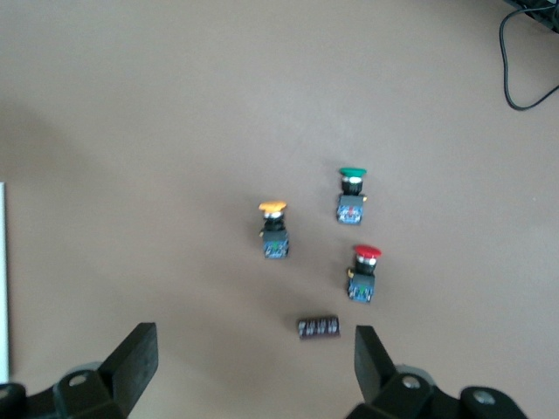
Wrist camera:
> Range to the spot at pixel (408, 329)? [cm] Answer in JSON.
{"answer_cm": 51.6}
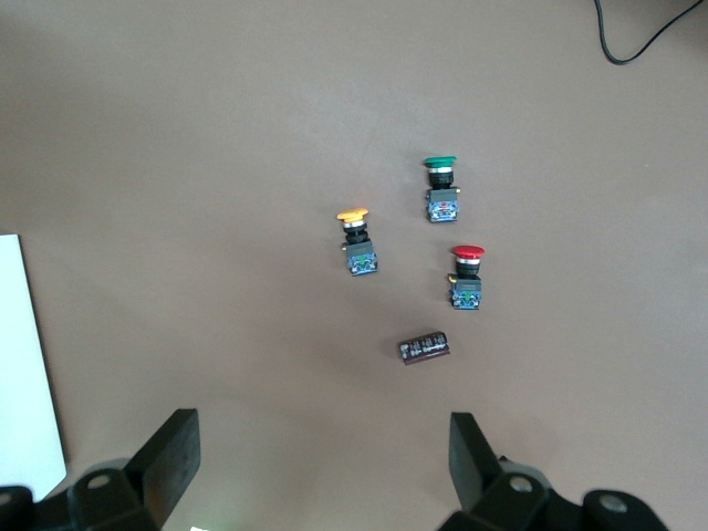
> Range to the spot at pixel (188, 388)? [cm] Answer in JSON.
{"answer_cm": 59.5}
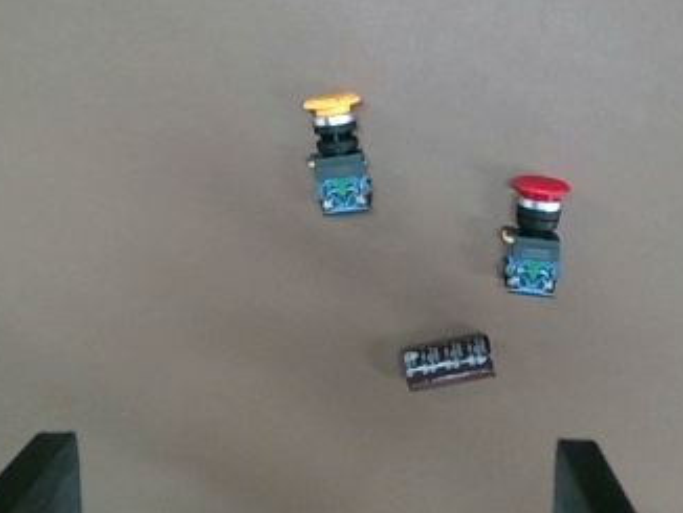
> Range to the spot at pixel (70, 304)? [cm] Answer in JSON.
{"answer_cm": 61.3}
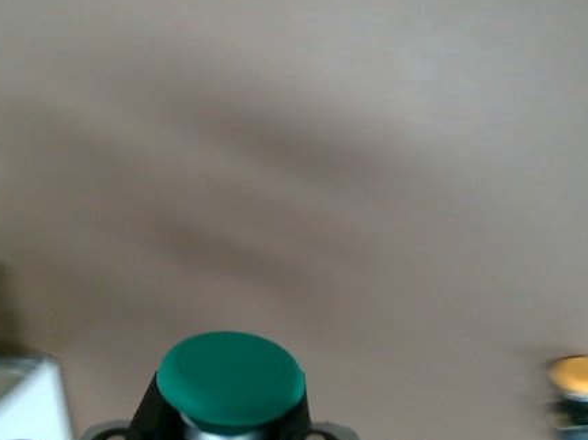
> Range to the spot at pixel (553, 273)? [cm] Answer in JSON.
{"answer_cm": 40.7}
